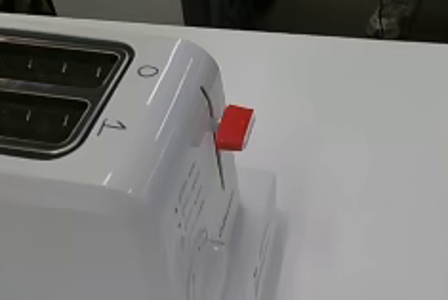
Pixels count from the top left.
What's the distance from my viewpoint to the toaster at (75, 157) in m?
0.32
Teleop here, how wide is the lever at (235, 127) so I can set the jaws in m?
0.02
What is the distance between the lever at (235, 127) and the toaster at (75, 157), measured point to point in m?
0.11
